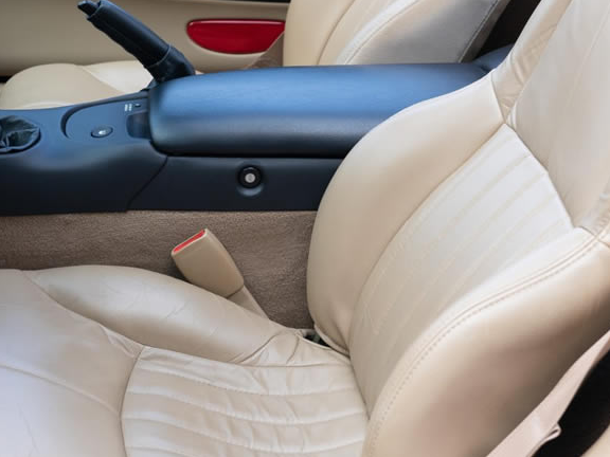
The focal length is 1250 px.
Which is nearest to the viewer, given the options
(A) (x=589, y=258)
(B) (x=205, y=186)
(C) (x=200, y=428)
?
(A) (x=589, y=258)

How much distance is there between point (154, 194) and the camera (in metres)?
1.57

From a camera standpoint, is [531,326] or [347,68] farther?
[347,68]

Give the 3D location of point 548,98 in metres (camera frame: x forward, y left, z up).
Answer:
(1.20, -0.23, 0.12)

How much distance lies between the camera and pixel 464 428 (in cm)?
105

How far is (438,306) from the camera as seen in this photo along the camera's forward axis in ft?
3.97

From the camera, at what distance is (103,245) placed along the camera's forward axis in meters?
1.59

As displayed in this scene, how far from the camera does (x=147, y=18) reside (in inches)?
93.4

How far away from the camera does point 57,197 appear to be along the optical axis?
1559mm

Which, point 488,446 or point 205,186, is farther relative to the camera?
point 205,186

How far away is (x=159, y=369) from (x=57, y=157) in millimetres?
329

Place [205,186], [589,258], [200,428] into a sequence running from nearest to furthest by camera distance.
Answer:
[589,258] < [200,428] < [205,186]

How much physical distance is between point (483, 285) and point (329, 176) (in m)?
0.54

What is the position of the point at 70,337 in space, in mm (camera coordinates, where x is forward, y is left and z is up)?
(1366, 258, -121)

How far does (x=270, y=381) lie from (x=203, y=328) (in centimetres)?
10

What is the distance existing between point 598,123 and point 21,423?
1.98 ft

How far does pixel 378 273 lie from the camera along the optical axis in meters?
1.36

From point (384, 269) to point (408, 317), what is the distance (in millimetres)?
96

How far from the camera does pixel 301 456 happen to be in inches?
53.1

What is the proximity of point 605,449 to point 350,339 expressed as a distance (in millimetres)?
504

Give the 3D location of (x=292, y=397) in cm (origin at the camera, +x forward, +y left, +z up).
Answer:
(143, 2, -19)

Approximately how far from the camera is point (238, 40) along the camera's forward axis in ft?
7.88

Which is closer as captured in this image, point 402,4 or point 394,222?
point 394,222
